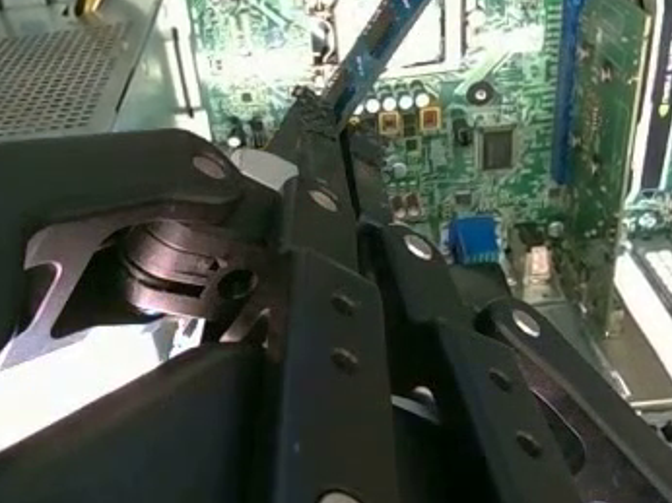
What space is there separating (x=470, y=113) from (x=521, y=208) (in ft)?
0.198

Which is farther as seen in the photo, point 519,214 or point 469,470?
point 519,214

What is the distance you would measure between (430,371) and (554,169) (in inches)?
11.47

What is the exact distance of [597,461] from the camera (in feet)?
0.349

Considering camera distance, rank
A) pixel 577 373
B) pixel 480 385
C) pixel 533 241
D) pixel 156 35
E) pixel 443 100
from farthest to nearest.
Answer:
pixel 533 241 > pixel 443 100 > pixel 156 35 > pixel 577 373 > pixel 480 385

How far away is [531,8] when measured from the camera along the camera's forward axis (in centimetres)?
32.8

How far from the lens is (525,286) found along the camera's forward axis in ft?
1.234

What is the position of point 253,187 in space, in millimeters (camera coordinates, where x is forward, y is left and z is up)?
(124, 13, 10)

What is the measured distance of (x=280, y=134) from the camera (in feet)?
0.508

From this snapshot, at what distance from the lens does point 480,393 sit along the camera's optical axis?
0.300ft

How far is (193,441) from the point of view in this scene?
0.239 feet

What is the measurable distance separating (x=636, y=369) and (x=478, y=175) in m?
0.110

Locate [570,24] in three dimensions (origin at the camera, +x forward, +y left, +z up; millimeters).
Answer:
(326, -97, 95)

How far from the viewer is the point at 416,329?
4.14 inches

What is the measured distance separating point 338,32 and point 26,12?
0.133 m

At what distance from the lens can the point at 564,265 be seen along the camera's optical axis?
38.0 cm

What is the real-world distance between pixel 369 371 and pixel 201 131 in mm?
283

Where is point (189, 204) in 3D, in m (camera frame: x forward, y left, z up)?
(0.104, 0.020, 0.006)

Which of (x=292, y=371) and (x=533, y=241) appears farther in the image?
(x=533, y=241)

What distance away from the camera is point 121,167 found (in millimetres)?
100

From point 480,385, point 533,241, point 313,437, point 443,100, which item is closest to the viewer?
point 313,437

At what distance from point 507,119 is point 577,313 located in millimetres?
94

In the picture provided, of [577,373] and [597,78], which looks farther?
[597,78]
